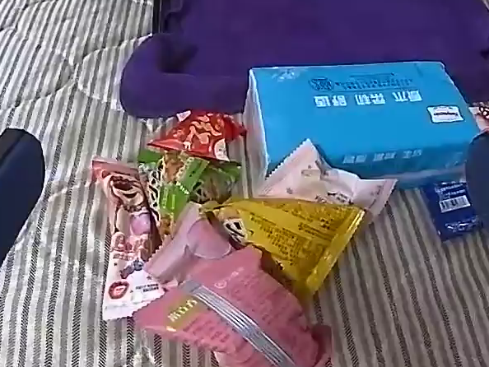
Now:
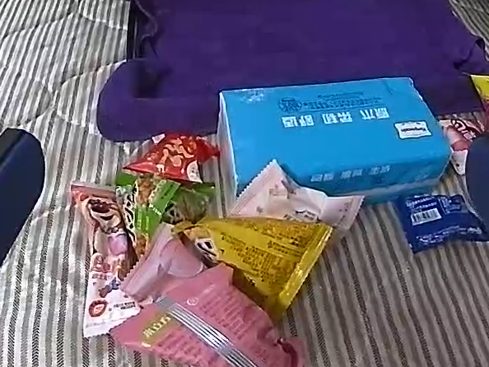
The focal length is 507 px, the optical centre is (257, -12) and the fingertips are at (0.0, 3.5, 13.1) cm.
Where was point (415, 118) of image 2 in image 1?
[447, 102]
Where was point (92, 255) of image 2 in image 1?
[113, 234]
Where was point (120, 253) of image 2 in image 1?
[143, 232]
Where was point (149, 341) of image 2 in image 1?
[174, 325]
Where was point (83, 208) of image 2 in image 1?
[105, 185]
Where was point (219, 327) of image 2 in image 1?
[247, 311]
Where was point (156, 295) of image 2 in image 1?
[181, 278]
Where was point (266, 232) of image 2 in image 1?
[297, 213]
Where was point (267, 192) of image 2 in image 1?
[298, 173]
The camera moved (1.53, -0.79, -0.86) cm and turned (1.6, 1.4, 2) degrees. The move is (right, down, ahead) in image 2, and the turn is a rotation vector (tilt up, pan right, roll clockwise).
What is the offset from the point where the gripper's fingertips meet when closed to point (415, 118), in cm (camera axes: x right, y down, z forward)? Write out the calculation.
In image 1: (447, 102)
Lens distortion: too large to triangulate
Depth by eye ≈ 34.6 cm
Right of the camera ≈ 11.5 cm
Down from the camera ≈ 9.4 cm
From the fingertips = (right, down, depth) − fingertips = (11.5, 9.4, 34.6) − (0.0, 3.5, 13.1) = (11.5, 5.9, 21.5) cm
Between the fingers? no
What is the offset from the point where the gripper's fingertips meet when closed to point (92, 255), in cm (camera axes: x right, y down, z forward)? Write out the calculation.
In image 1: (113, 234)
Lens distortion: too large to triangulate
Depth by eye ≈ 26.8 cm
Right of the camera ≈ -10.1 cm
Down from the camera ≈ 16.4 cm
From the fingertips = (right, down, depth) − fingertips = (-10.1, 16.4, 26.8) − (0.0, 3.5, 13.1) = (-10.1, 12.9, 13.7) cm
Between the fingers? no
